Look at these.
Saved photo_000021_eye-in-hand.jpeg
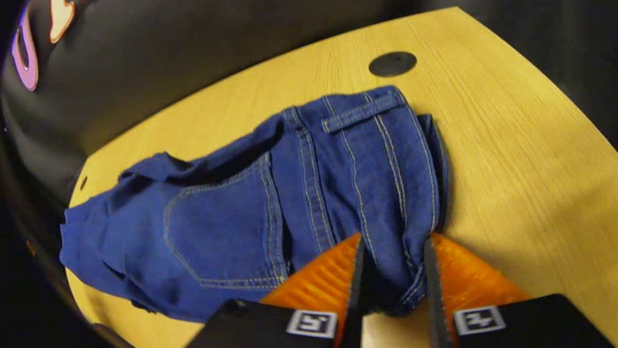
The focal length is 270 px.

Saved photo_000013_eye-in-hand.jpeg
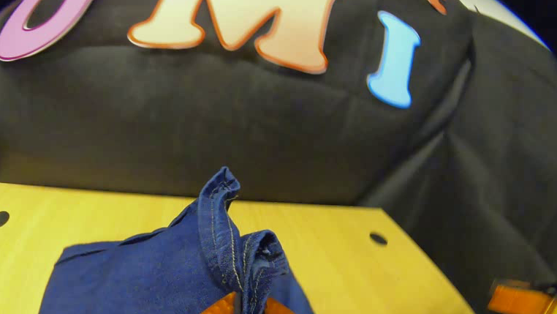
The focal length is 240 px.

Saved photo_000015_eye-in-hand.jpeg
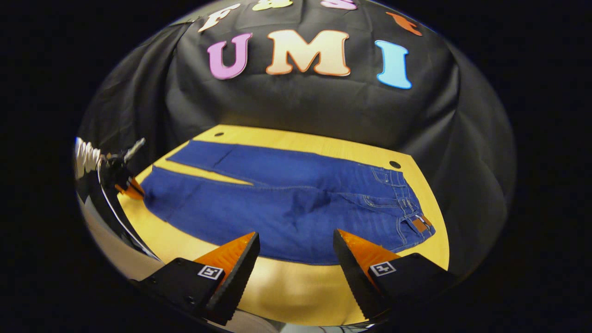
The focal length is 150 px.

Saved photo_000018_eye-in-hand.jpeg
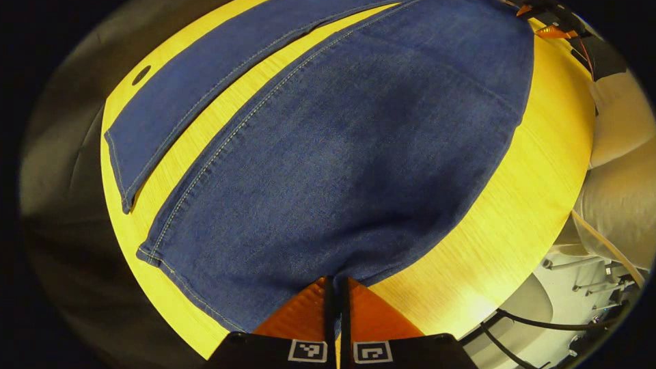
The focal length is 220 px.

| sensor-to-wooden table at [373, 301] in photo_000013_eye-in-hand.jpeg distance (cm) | 28.6 |
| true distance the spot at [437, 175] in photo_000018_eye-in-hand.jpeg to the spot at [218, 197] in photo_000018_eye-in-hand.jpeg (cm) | 16.1 |
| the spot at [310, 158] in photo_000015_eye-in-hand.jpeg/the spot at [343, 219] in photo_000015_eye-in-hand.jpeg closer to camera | spot at [343, 219] in photo_000015_eye-in-hand.jpeg |
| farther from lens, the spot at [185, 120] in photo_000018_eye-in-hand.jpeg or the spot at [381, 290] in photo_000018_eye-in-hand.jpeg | spot at [185, 120] in photo_000018_eye-in-hand.jpeg |
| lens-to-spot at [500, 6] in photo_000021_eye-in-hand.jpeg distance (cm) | 28.2 |
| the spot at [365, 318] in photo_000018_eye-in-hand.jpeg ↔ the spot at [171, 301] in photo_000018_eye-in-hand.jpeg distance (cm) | 21.2 |
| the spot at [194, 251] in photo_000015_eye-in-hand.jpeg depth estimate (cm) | 21.1 |
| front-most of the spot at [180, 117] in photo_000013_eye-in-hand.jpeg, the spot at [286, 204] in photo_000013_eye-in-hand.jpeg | spot at [180, 117] in photo_000013_eye-in-hand.jpeg |
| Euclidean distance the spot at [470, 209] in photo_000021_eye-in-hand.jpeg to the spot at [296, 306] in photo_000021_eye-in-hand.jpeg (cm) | 12.1 |
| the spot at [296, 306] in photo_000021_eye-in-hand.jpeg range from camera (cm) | 8.7 |
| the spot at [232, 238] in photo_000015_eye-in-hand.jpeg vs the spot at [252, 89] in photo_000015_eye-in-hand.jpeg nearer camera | spot at [232, 238] in photo_000015_eye-in-hand.jpeg |
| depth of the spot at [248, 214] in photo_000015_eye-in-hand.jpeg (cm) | 31.3 |
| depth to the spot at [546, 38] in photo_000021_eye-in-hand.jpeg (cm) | 30.2 |
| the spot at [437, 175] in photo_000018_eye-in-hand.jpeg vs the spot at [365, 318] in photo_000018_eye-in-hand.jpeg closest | spot at [365, 318] in photo_000018_eye-in-hand.jpeg |
